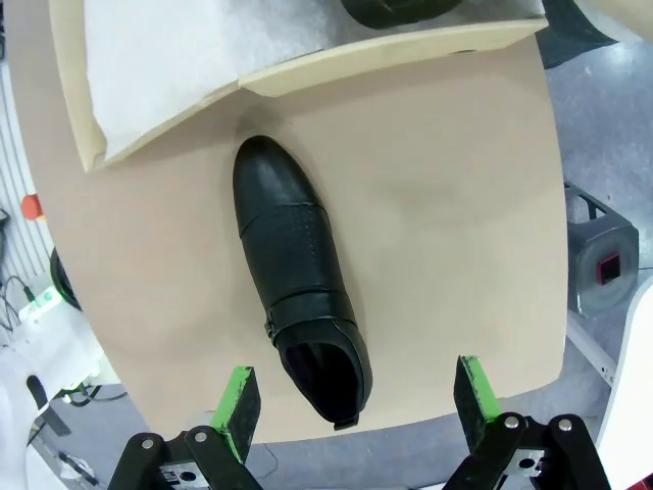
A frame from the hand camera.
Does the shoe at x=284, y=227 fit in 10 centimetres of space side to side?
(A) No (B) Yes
(B)
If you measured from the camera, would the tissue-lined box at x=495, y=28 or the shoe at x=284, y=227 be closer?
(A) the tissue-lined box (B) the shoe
(A)
